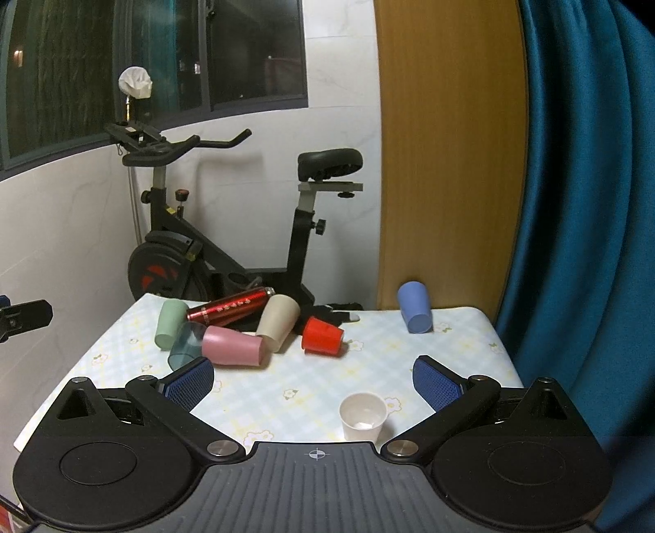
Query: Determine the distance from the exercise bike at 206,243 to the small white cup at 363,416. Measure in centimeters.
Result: Roughly 89 cm.
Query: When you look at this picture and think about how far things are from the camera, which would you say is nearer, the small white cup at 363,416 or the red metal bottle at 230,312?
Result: The closer one is the small white cup.
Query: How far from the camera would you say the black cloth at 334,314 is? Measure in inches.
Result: That's 26 in.
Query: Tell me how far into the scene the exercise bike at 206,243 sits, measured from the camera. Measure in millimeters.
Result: I'd say 1082 mm.
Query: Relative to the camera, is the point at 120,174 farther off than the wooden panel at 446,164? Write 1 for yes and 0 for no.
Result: 1
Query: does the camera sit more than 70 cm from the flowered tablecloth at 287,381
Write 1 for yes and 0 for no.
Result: 0
